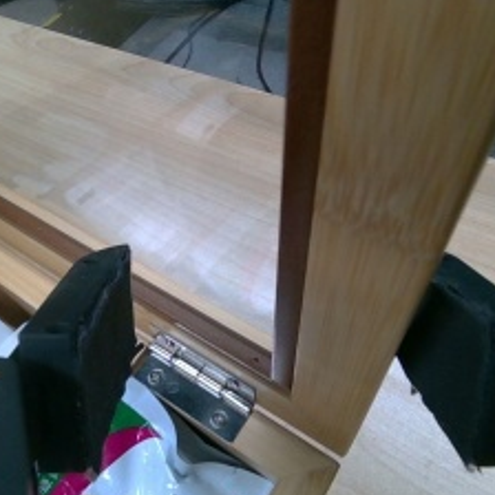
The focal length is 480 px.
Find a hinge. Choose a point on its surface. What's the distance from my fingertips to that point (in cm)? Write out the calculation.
Where the fingertips would meet: at (260, 271), depth: about 11.2 cm
Hinge: at (197, 381), depth: about 14.5 cm
Ahead = object depth - fingertip depth = 14.5 - 11.2 = 3.3 cm
Right of the fingertips: about -1.6 cm
Down from the fingertips: about 3.5 cm
Distance = sqrt(ahead^2 + right^2 + down^2) = sqrt(3.3^2 + (-1.6)^2 + 3.5^2) = 5.1 cm
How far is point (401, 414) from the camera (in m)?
0.201
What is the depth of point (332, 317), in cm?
7.9
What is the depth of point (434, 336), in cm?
8.1
